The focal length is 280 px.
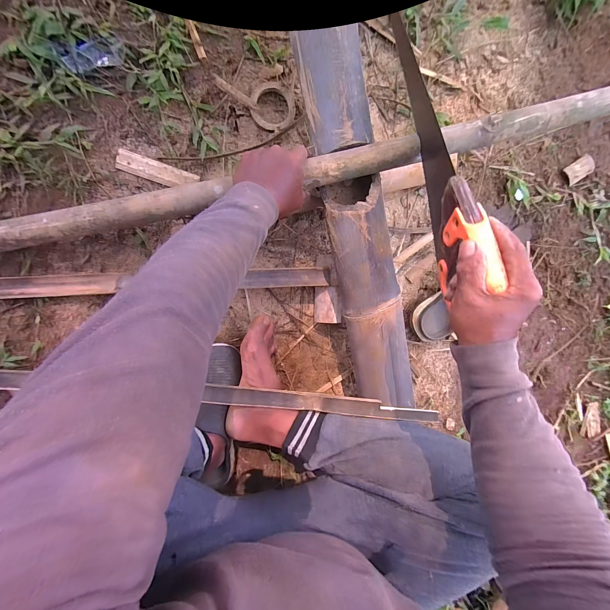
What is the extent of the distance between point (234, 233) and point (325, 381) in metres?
0.382

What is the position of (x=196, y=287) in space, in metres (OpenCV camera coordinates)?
(-0.089, -0.014, 0.229)

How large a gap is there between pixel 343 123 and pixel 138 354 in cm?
40.0

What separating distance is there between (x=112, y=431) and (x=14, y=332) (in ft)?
1.786

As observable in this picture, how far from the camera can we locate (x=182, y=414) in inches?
6.88

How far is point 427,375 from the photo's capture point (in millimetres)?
611

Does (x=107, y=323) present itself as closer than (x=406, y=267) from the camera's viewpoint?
Yes

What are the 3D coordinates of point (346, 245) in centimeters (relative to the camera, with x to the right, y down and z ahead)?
(6.5, -9.2, 43.9)

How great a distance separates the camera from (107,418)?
14.5 centimetres

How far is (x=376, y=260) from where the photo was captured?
0.435m

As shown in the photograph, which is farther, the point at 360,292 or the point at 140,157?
the point at 140,157

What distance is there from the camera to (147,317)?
0.632 ft

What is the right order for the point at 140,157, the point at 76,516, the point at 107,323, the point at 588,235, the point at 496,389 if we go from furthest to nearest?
the point at 588,235 > the point at 140,157 > the point at 496,389 > the point at 107,323 > the point at 76,516

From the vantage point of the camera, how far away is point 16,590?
94mm

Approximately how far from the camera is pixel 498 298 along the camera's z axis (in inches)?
10.80

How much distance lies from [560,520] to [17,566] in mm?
364

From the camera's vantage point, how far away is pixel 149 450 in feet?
0.485

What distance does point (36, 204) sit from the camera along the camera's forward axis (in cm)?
48.4

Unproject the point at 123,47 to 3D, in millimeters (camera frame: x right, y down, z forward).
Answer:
(-311, -440, 480)

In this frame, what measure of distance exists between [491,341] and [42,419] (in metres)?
0.347

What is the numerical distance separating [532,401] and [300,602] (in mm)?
274

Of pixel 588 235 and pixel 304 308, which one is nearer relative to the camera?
pixel 304 308

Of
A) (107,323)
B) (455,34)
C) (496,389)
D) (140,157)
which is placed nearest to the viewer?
(107,323)
